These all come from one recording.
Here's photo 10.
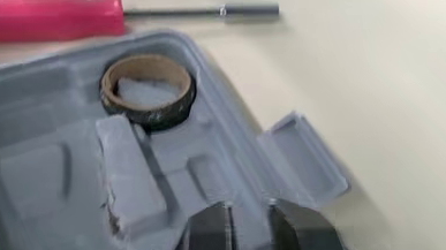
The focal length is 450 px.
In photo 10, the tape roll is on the left.
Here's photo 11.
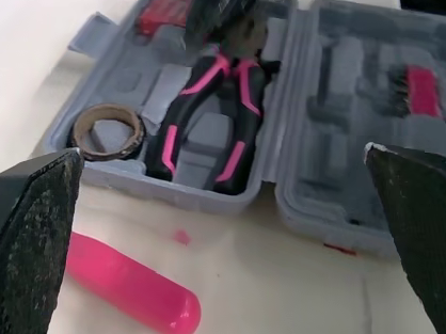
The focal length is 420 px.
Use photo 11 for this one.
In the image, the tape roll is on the left.
